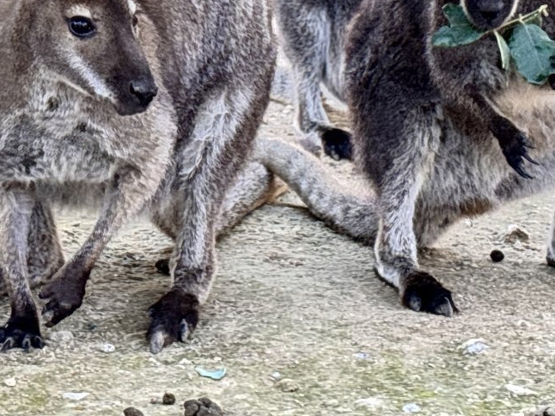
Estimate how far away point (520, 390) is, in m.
3.768
